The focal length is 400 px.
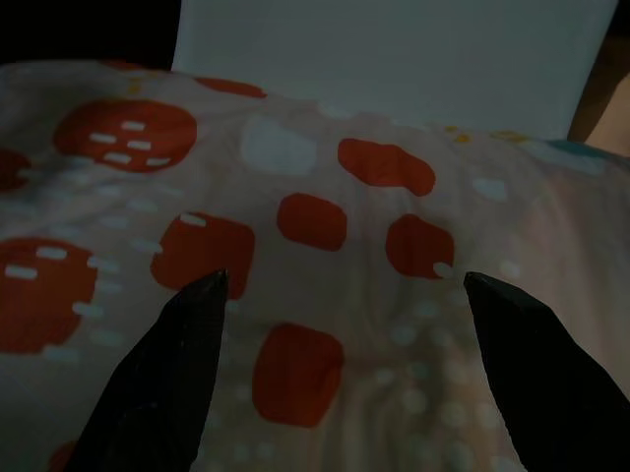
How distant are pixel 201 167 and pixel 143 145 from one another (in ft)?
0.140

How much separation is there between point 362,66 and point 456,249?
7.84 inches

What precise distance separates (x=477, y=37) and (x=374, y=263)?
0.225 meters

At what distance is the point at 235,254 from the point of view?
0.791 feet

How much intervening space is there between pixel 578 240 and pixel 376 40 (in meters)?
0.229

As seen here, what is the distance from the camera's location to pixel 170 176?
0.254 metres

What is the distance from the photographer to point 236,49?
379 mm

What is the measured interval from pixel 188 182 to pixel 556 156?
0.920 feet

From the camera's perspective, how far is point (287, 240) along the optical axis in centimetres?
25.0

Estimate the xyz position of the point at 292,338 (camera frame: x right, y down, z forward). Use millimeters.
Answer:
(-13, 64, 236)

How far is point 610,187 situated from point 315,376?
0.263m

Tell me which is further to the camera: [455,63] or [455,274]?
[455,63]

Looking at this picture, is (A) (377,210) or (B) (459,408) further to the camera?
(A) (377,210)

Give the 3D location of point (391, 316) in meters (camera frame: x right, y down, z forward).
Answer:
(0.046, 0.052, 0.243)

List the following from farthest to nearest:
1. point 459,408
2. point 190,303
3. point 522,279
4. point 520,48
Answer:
point 520,48
point 522,279
point 459,408
point 190,303

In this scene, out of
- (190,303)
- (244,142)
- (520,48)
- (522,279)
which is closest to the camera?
(190,303)

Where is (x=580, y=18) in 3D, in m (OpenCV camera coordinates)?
(0.212, -0.171, 0.318)

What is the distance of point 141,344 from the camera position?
78mm

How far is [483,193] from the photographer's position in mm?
280

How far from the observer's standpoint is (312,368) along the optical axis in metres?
0.233

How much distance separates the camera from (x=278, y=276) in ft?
0.796

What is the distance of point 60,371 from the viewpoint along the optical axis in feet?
0.674

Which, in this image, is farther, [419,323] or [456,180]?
[456,180]
